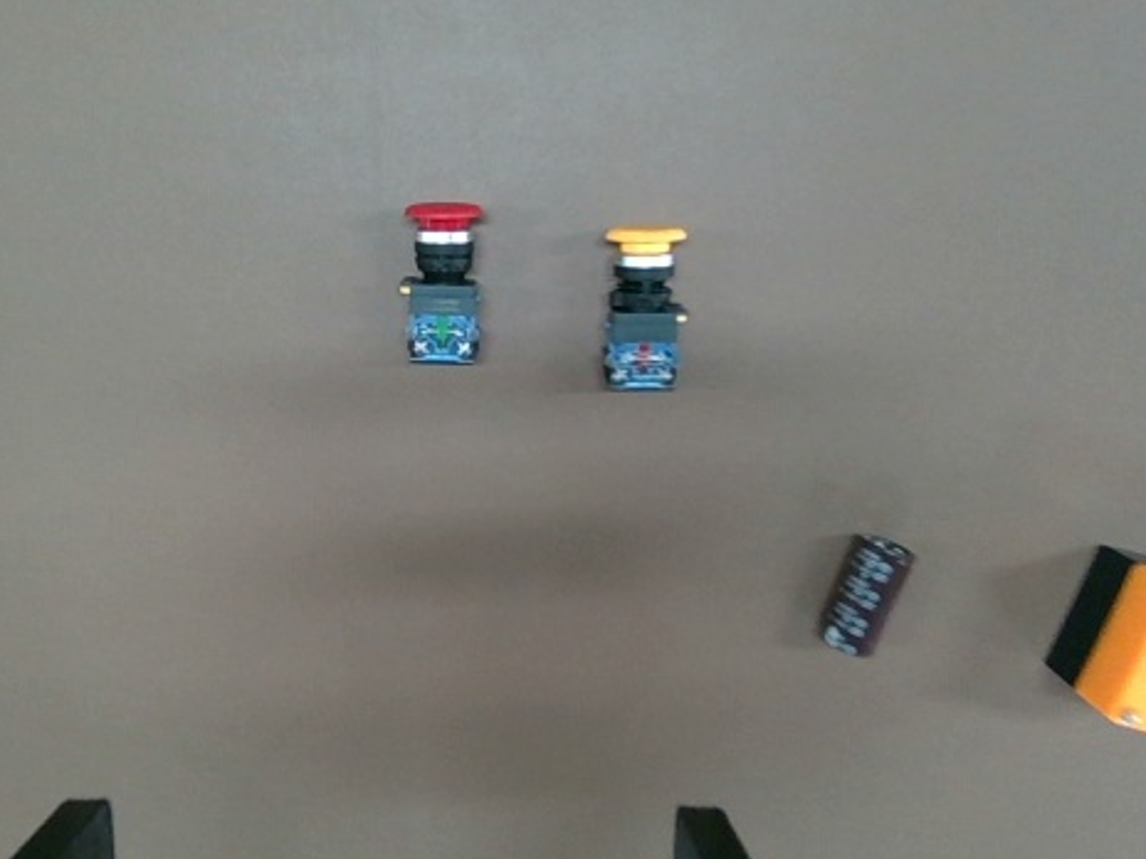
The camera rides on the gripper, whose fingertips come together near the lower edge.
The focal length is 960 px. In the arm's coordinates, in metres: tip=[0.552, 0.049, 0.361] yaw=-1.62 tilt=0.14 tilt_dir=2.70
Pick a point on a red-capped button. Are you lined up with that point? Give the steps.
Red-capped button: at (435, 218)
Where the gripper would land: (473, 430)
Offset right in the image ≈ -0.015 m
Offset up in the image ≈ 0.110 m
Image right, in the arm's axes = (cos(yaw), sin(yaw)) = (cos(-1.62), sin(-1.62)) = (-0.049, -0.999)
Image up, in the arm's axes = (-sin(yaw), cos(yaw)) = (0.999, -0.049)
Move = offset right × image right + offset up × image up = -0.015 × (-0.049, -0.999) + 0.110 × (0.999, -0.049) = (0.111, 0.010) m
New position = tip + move = (0.552, 0.049) + (0.111, 0.010) = (0.663, 0.059) m
Distance to move = √(0.111² + 0.010²) = 0.111 m
Lined up (within 0.02 m)? 0.111 ≥ 0.02, so no
